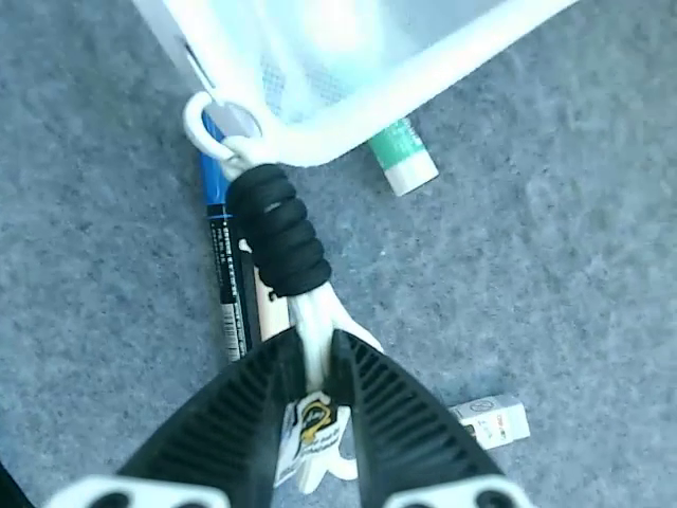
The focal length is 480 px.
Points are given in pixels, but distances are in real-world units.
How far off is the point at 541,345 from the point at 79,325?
0.198 meters

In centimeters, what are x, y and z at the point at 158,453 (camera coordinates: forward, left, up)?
(8.2, 3.3, -3.4)

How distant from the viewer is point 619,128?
0.218m

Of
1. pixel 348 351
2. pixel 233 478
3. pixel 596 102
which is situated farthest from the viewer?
pixel 596 102

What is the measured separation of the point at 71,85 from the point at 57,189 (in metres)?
0.041

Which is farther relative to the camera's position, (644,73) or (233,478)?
(644,73)

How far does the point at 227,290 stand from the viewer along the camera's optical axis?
193 mm

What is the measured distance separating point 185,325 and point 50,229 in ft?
0.213

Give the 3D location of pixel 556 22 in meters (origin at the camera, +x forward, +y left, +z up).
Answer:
(0.210, -0.090, 0.102)

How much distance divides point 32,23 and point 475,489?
220 mm

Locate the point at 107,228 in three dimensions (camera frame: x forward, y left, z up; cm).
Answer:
(19.3, 9.8, 1.1)

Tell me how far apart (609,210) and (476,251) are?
66mm

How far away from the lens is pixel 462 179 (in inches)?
8.22

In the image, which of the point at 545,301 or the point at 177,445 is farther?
the point at 545,301

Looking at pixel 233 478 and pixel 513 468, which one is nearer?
pixel 233 478

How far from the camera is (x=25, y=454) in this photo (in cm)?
19.4

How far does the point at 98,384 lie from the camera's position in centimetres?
19.6

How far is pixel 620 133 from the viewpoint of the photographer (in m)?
0.218

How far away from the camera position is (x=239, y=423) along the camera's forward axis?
0.304 ft

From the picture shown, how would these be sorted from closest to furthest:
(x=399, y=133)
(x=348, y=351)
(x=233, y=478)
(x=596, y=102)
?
1. (x=233, y=478)
2. (x=348, y=351)
3. (x=399, y=133)
4. (x=596, y=102)

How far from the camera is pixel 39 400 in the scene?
194mm

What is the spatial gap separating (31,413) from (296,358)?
0.144 m

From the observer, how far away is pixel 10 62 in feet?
0.603
